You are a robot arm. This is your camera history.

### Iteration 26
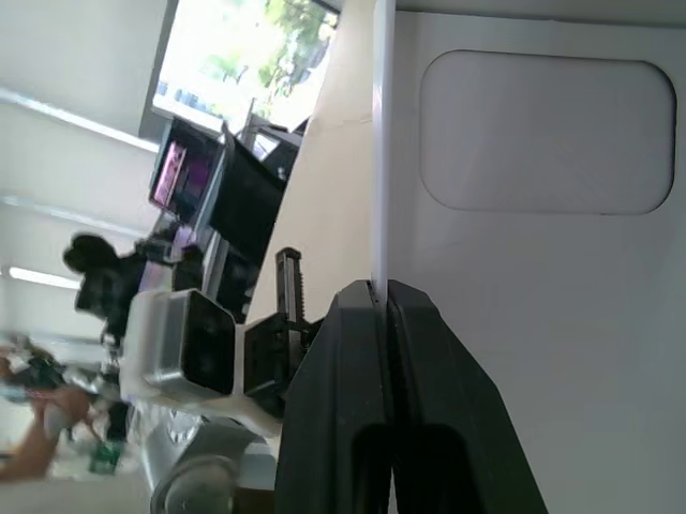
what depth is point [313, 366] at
About 6.8 cm.
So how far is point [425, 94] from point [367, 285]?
It comes to 6.9 cm.
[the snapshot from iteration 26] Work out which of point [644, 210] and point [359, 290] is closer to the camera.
Point [359, 290] is closer.

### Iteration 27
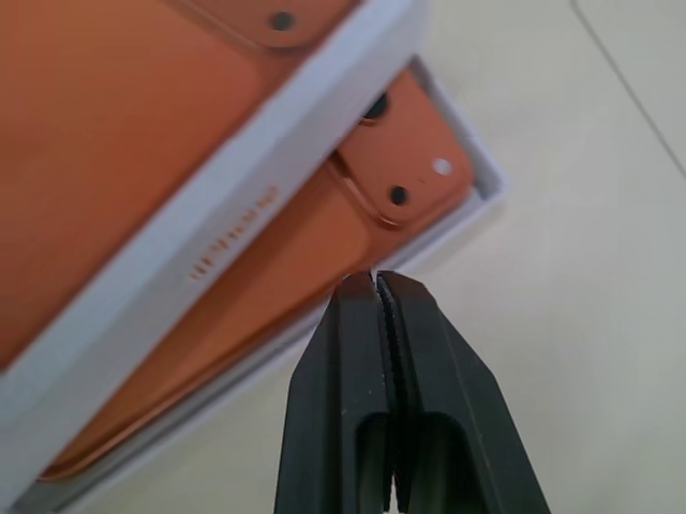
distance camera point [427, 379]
Its depth is about 6.1 cm.
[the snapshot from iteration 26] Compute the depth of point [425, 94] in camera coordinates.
Depth: 12.8 cm.
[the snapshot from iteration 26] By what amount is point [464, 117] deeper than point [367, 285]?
3.5 cm, approximately.
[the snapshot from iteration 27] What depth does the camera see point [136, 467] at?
I'd estimate 13.3 cm.
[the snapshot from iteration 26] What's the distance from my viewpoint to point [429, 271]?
I'd estimate 12.5 cm.
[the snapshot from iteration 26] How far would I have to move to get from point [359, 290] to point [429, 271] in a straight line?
Around 4.4 cm.
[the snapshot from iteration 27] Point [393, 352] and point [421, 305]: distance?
Just about 1.1 cm.
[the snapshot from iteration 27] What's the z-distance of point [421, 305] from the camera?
Looks like 7.5 cm.
